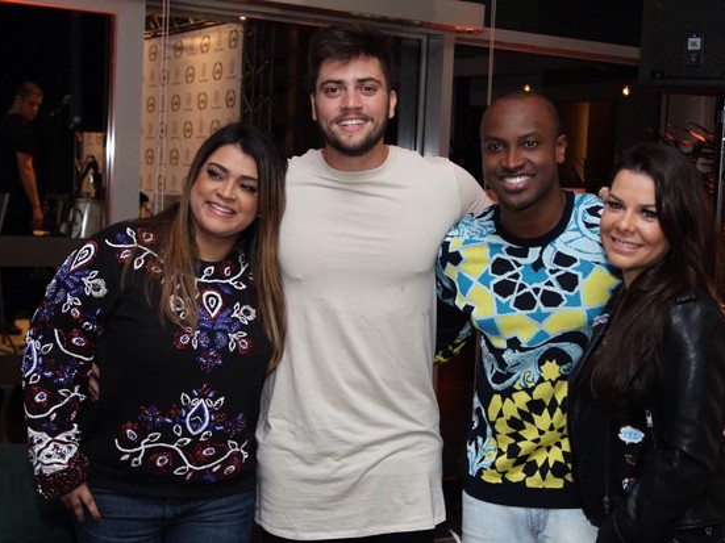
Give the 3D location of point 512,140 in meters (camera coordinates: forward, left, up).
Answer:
(2.61, -0.35, 0.31)

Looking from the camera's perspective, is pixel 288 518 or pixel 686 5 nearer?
pixel 288 518

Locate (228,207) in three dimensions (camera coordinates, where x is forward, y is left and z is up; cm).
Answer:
(250, 30, 15)

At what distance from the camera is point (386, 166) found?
8.78ft

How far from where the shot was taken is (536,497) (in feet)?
8.06

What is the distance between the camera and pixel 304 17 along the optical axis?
502cm

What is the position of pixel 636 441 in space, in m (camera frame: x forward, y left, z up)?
(2.16, -0.54, -0.33)

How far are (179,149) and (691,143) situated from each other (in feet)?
8.79

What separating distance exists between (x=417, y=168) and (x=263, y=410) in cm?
70

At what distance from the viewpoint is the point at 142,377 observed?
7.96ft

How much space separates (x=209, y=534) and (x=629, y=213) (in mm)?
1173

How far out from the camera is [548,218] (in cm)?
255

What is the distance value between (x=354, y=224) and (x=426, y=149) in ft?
9.72

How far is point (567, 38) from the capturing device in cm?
583

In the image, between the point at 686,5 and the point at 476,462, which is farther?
the point at 686,5

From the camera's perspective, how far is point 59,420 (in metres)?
2.45

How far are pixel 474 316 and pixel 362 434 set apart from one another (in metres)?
0.38

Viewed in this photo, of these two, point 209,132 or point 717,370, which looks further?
point 209,132

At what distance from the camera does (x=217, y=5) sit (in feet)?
15.7

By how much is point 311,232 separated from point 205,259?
25cm

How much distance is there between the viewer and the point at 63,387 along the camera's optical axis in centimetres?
244

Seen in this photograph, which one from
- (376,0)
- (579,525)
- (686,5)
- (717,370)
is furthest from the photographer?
(376,0)

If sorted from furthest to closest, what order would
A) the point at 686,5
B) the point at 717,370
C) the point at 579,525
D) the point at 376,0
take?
the point at 376,0 → the point at 686,5 → the point at 579,525 → the point at 717,370
